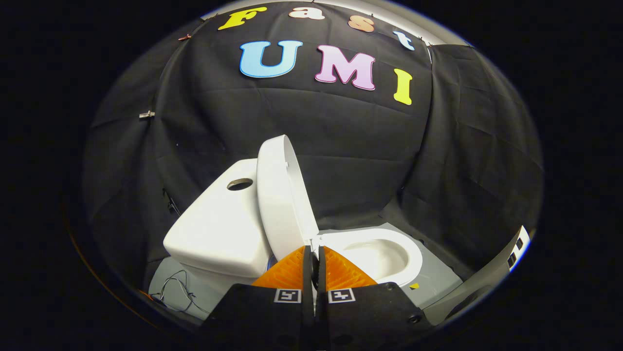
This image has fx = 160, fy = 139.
Could you estimate how far the spot at (368,217) is from the camera? No need to be exact. Reply in plain English.
=> Measured from the camera, the spot at (368,217) is 122 centimeters away.
How far is the seat @ (409,256) from where the picture was taken? No need to be exact. Reply in plain English.
=> From the lens, the seat @ (409,256) is about 44 centimeters away.
dist the spot at (368,217) to the spot at (363,188)? No need to be exact. Reply in plain English.
=> The 3D distance between the spot at (368,217) and the spot at (363,188) comes to 34 centimeters.
